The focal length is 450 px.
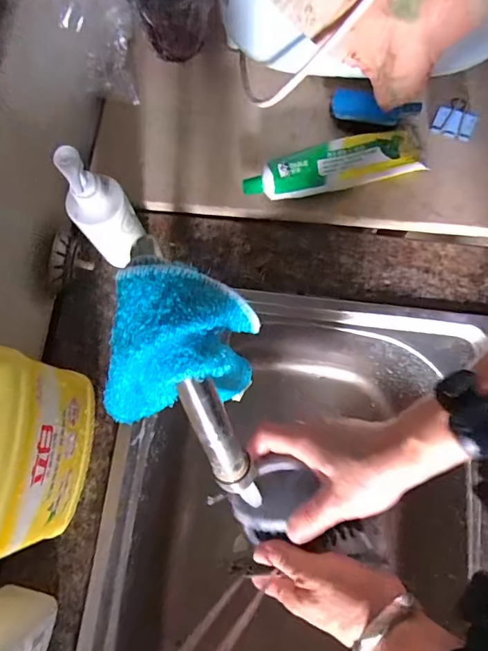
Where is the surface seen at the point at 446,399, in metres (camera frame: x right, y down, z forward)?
(0.126, 0.046, 0.283)

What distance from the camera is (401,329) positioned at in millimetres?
483

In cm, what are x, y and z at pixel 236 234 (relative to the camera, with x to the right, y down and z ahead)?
(-0.8, -10.3, 51.5)

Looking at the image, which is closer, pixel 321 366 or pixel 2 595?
pixel 2 595

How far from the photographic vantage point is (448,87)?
533 millimetres

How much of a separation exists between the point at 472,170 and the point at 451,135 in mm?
47

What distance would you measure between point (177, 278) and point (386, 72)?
1.204 ft

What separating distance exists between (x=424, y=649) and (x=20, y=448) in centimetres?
29.0

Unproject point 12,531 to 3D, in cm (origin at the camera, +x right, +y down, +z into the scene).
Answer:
(-16.3, 14.5, 32.0)

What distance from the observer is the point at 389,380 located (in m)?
0.600

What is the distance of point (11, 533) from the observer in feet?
1.046

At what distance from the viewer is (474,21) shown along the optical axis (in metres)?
0.412

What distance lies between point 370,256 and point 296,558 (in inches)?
12.48

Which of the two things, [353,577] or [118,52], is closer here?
[353,577]

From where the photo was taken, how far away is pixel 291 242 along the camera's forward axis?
1.689 ft

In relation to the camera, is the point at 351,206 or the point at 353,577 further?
the point at 351,206

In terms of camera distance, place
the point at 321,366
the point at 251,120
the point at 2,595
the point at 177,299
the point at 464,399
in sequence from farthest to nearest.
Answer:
the point at 321,366, the point at 251,120, the point at 2,595, the point at 464,399, the point at 177,299

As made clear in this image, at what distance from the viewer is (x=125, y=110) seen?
53.3cm

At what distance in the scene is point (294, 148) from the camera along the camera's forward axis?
1.739ft

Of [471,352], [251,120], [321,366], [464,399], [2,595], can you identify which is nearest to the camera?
[464,399]

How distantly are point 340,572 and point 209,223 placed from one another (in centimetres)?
36.7

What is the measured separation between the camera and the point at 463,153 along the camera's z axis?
1.666ft

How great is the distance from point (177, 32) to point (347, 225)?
0.974 feet
